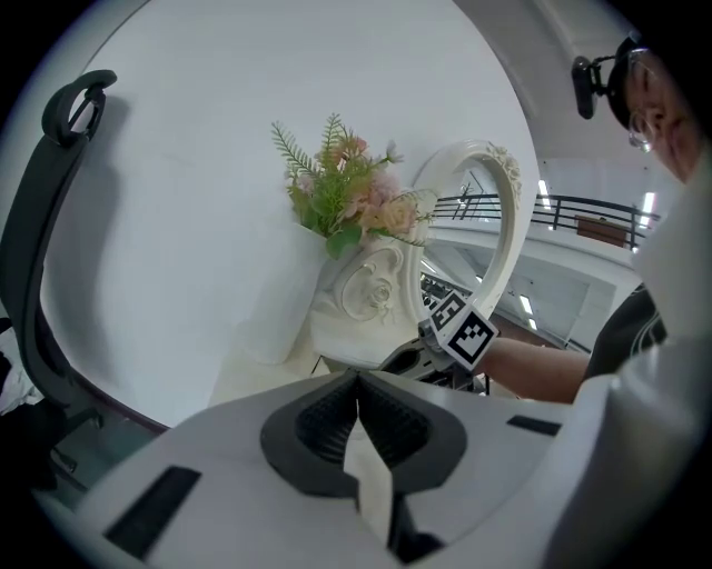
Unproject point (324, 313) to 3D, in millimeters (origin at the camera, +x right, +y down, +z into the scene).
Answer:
(-66, 57, 354)

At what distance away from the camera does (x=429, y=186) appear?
0.331 m

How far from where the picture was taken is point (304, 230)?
0.726 feet

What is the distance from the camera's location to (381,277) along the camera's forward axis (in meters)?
0.374

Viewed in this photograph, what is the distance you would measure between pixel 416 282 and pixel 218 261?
1.404ft

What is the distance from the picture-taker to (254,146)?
0.741 ft

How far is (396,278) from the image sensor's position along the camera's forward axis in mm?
392

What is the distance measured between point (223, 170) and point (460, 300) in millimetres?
447

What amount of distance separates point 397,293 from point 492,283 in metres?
0.470

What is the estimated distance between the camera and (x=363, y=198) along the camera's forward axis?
0.172 metres

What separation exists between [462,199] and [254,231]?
5154 millimetres

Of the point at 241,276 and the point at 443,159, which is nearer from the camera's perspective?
the point at 241,276

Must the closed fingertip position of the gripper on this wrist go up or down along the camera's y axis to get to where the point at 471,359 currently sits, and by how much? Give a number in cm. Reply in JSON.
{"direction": "down", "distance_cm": 3.8}

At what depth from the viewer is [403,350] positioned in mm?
270

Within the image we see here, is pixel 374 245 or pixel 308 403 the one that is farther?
pixel 374 245

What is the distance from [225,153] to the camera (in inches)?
8.33

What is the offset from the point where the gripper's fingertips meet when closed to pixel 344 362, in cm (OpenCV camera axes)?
(-2.4, 6.5, 13.9)

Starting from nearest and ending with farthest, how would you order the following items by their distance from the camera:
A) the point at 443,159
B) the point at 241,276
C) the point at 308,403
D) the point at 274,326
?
1. the point at 308,403
2. the point at 274,326
3. the point at 241,276
4. the point at 443,159

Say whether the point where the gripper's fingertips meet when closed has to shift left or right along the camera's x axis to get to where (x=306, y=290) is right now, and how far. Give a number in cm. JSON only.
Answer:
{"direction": "left", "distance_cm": 8.5}

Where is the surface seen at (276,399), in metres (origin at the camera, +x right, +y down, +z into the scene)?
(-0.035, 0.050, 0.062)

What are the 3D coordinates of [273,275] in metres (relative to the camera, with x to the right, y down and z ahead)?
(-0.121, -0.019, 0.235)

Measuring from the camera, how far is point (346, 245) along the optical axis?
0.186 meters

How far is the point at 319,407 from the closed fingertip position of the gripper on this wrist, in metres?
0.051

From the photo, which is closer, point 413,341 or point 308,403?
point 308,403

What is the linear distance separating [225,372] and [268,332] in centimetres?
9.2

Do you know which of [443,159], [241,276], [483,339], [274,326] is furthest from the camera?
[443,159]

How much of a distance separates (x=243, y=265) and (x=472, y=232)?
3.790 metres
